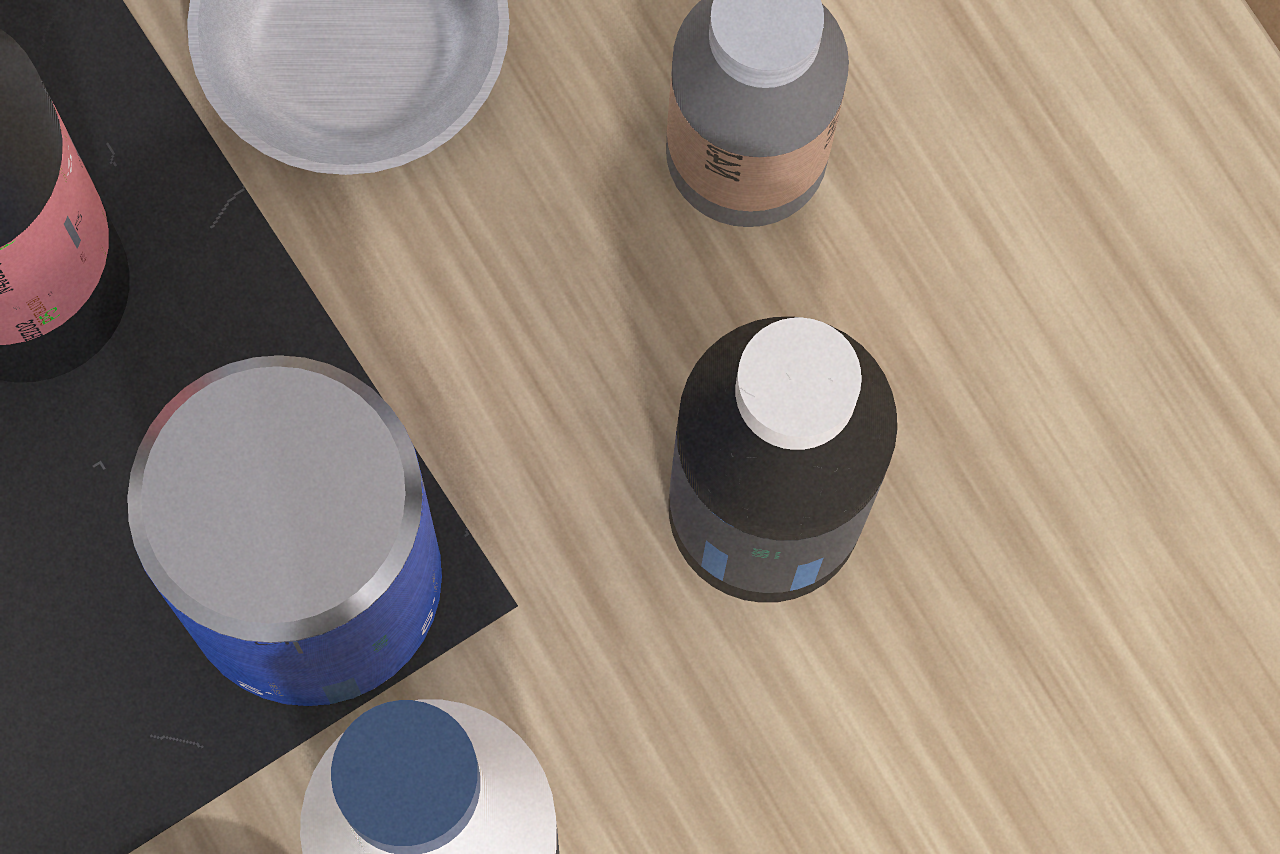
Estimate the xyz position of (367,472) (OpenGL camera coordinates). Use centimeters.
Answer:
(-6.8, -1.1, -74.6)

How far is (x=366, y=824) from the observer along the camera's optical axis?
60.5cm

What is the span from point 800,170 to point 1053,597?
0.14 meters

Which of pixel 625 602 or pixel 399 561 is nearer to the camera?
pixel 399 561

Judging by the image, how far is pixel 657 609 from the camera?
0.85 m

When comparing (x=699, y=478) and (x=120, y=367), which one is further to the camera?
(x=120, y=367)

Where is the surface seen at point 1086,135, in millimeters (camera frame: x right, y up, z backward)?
(133, 87, -890)

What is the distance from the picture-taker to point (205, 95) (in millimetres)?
869

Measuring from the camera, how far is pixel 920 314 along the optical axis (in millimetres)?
875

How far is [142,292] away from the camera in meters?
0.87

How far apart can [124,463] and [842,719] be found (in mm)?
219

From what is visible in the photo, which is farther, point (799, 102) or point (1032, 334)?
point (1032, 334)

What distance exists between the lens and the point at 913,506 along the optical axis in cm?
86.1

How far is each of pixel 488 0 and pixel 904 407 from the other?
0.17 meters

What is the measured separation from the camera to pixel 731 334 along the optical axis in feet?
2.52

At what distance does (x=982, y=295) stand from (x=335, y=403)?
22.0 centimetres

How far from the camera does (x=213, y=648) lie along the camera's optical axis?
0.78m

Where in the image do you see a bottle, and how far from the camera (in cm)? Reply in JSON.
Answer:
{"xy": [778, 457], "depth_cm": 73.7}
